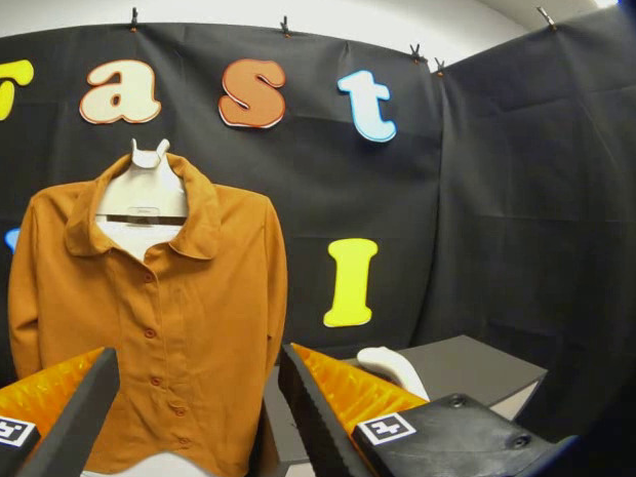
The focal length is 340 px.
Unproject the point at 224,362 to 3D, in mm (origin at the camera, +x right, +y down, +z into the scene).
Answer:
(-126, 216, 459)

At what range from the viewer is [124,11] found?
711 mm

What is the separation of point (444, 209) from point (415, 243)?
18.0 centimetres

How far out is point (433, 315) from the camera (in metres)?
1.165

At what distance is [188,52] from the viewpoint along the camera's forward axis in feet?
2.612

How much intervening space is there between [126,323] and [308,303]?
63.4 centimetres

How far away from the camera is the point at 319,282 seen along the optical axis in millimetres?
999

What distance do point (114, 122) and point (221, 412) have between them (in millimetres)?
832

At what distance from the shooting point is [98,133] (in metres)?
0.703

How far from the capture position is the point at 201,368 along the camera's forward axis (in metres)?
0.447

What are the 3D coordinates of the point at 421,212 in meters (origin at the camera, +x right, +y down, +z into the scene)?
(0.366, -0.092, 1.137)

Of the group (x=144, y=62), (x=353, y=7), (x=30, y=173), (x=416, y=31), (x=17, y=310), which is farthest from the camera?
(x=416, y=31)

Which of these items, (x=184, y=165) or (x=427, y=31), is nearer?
(x=184, y=165)

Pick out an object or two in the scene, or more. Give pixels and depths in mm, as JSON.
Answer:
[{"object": "buttoned rust-orange shirt", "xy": [154, 309], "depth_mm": 424}, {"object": "white mannequin torso", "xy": [144, 192], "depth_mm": 438}]

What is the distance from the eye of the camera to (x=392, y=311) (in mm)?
1124

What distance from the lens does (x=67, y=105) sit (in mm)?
650

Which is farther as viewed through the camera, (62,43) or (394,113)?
(394,113)

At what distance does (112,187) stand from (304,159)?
620 mm
